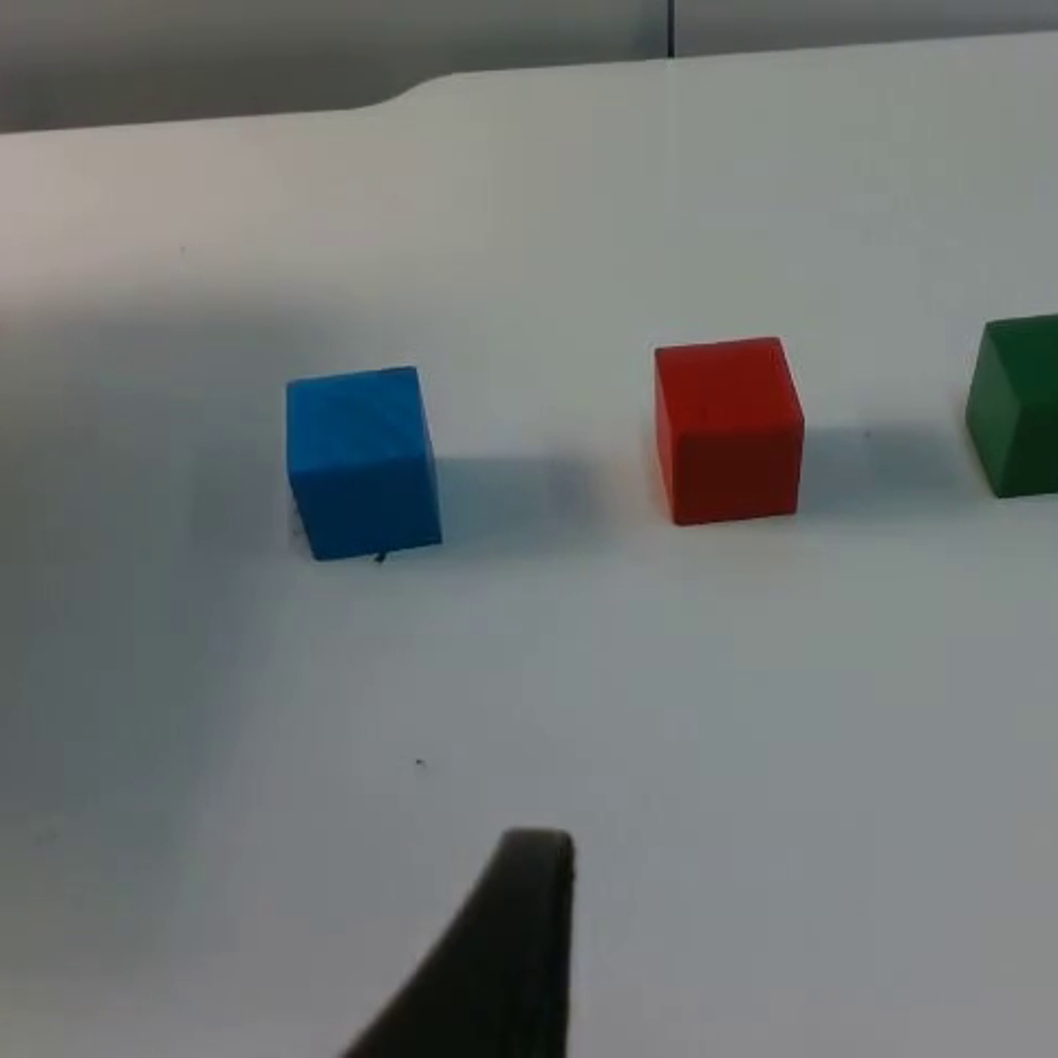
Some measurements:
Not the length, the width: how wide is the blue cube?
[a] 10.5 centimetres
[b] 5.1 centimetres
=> b
